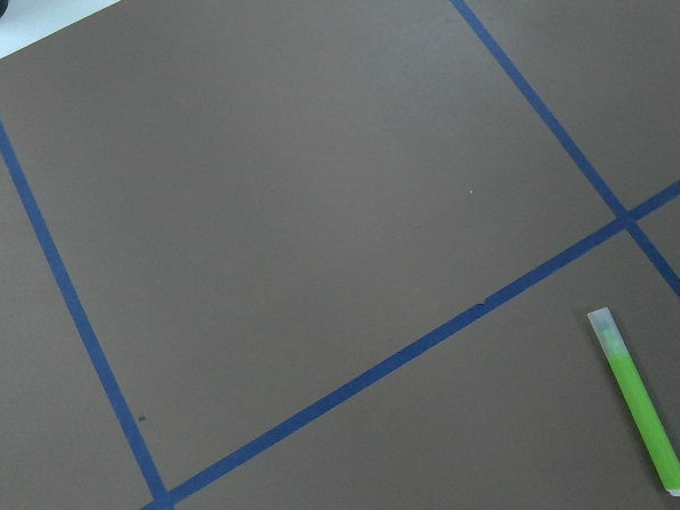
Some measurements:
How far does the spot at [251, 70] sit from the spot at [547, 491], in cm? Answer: 40 cm.
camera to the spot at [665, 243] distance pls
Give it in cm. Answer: 41 cm.
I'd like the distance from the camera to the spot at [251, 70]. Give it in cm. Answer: 46 cm.
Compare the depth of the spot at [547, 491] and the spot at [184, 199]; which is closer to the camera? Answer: The spot at [547, 491].
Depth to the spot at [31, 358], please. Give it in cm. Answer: 40 cm.
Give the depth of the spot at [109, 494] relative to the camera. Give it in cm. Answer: 38 cm.
